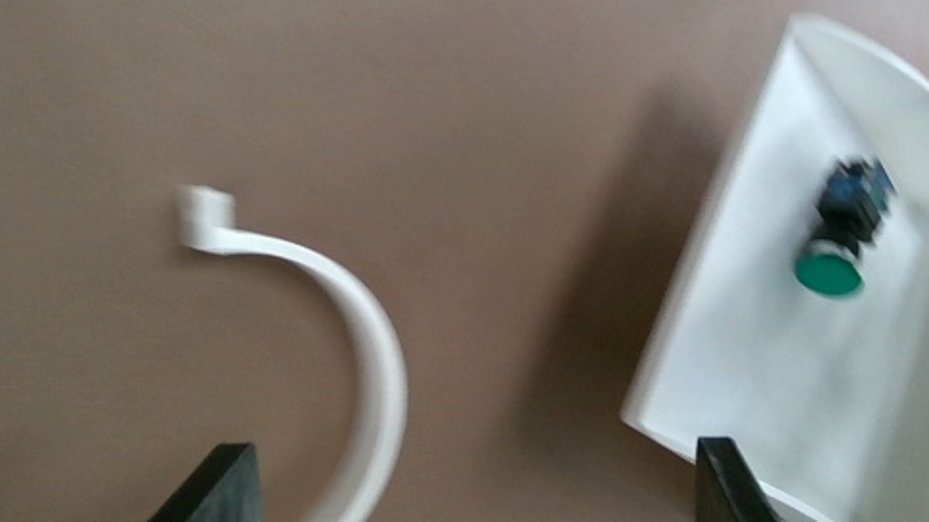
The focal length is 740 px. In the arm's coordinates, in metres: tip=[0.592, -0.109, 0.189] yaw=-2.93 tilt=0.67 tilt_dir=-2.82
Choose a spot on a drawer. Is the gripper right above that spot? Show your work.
Drawer: at (752, 343)
Spot straight below the gripper: (222, 318)
Error right in the image: about 0.258 m
Error up in the image: about -0.038 m
Image right, in the arm's axes = (cos(yaw), sin(yaw)) = (cos(-2.93), sin(-2.93)) = (-0.978, -0.210)
Image up, in the arm's axes = (-sin(yaw), cos(yaw)) = (0.210, -0.978)
Move = error right * image right + error up * image up = 0.258 * (-0.978, -0.210) + (-0.038) * (0.210, -0.978) = (-0.260, -0.017) m
New position = tip + move = (0.592, -0.109) + (-0.260, -0.017) = (0.332, -0.126) m
Length of the move = sqrt((-0.260)^2 + (-0.017)^2) = 0.261 m
Lined up (within 0.02 m)? 0.261 >= 0.02, so no
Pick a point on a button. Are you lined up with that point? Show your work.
Button: at (838, 236)
Spot straight below the gripper: (222, 318)
Error right in the image: about 0.316 m
Error up in the image: about 0.018 m
Image right, in the arm's axes = (cos(yaw), sin(yaw)) = (cos(-2.93), sin(-2.93)) = (-0.978, -0.210)
Image up, in the arm's axes = (-sin(yaw), cos(yaw)) = (0.210, -0.978)
Move = error right * image right + error up * image up = 0.316 * (-0.978, -0.210) + 0.018 * (0.210, -0.978) = (-0.305, -0.084) m
New position = tip + move = (0.592, -0.109) + (-0.305, -0.084) = (0.287, -0.193) m
Length of the move = sqrt((-0.305)^2 + (-0.084)^2) = 0.316 m
Lined up (within 0.02 m)? 0.316 >= 0.02, so no
